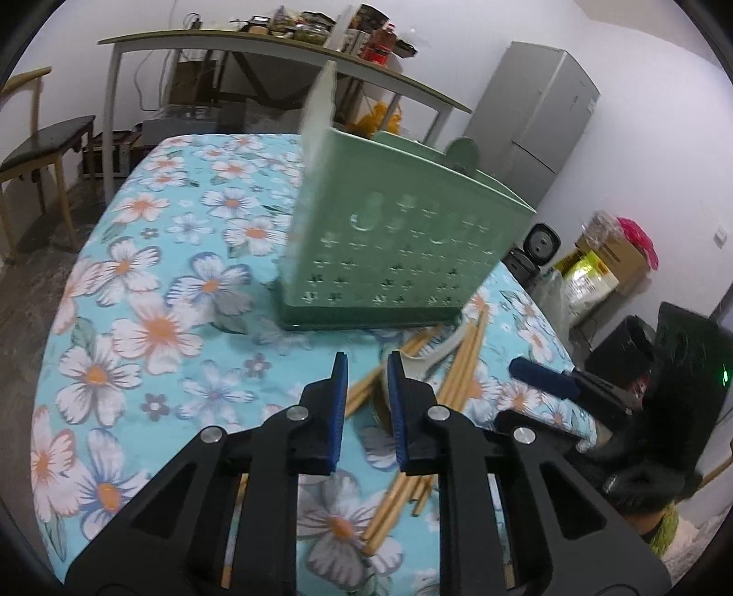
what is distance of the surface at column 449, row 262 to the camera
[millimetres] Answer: approx. 212 millimetres
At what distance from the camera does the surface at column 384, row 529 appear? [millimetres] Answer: approx. 116 millimetres
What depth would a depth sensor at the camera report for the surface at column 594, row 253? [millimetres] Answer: approx. 1301 millimetres
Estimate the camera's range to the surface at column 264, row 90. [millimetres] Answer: approx. 1267 millimetres
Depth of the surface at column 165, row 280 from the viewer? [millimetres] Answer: approx. 175 millimetres
